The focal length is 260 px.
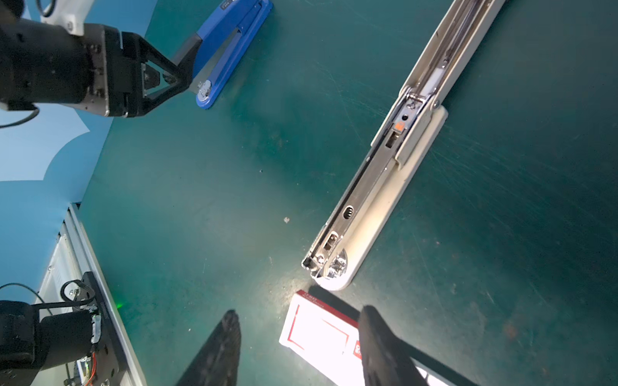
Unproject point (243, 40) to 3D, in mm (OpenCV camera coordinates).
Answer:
(-82, -176, 304)

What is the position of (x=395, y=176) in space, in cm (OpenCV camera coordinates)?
(6.1, -1.2, 19.0)

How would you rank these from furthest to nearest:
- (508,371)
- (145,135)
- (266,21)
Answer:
(145,135) > (266,21) > (508,371)

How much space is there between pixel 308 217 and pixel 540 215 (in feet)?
0.500

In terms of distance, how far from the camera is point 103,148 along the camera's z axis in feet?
1.690

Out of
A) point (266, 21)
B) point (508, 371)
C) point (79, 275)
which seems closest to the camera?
point (508, 371)

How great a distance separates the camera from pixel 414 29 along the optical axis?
20.6cm

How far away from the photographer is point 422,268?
18.3 centimetres

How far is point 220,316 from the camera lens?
0.272 m

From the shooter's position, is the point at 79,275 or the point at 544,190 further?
the point at 79,275

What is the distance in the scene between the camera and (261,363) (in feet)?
0.781

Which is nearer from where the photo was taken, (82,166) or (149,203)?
(149,203)

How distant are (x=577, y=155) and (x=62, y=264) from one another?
0.787 meters

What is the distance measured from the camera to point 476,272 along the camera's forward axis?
6.55 inches

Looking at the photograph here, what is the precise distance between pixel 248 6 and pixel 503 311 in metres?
0.346

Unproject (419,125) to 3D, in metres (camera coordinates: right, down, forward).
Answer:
(0.073, -0.042, 0.174)

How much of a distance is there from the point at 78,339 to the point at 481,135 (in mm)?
525

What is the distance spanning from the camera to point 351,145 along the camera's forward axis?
0.726 feet

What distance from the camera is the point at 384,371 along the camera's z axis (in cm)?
7.5

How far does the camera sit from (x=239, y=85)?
310 millimetres

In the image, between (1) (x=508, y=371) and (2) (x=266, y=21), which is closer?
(1) (x=508, y=371)

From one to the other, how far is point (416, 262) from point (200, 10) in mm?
448

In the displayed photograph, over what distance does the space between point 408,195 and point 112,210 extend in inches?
19.53
